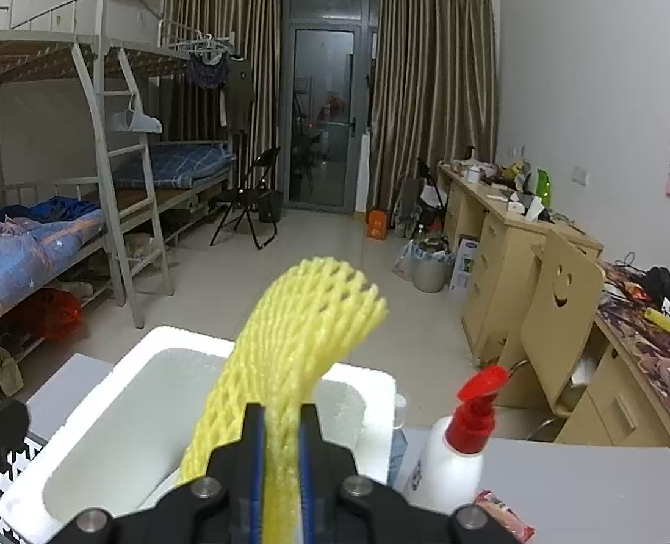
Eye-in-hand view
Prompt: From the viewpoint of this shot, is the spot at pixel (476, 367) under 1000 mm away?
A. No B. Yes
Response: A.

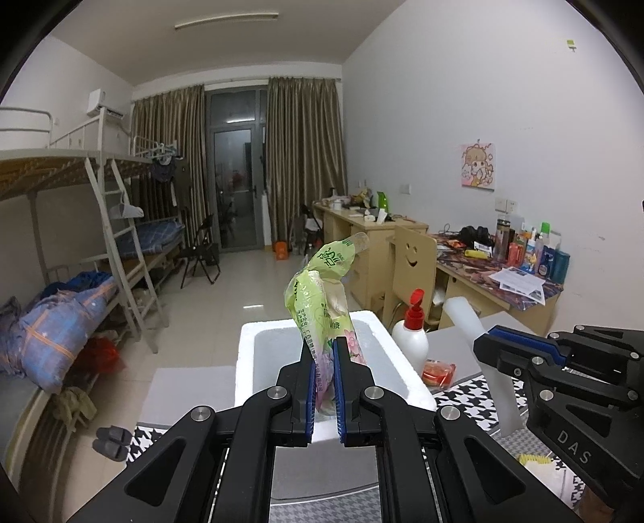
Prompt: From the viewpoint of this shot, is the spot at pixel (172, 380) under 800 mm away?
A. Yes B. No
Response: A.

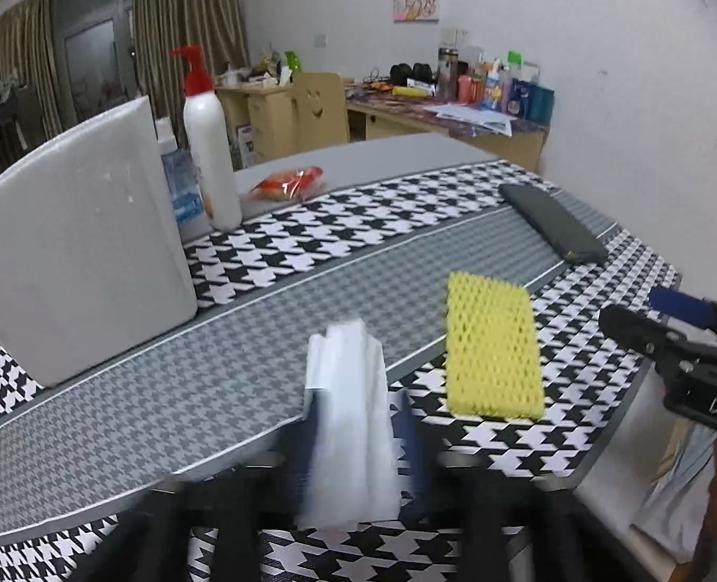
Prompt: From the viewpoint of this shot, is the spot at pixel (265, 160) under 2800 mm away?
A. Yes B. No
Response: A.

